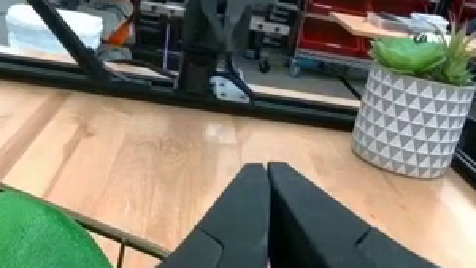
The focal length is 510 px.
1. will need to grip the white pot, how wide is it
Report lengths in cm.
12.4 cm
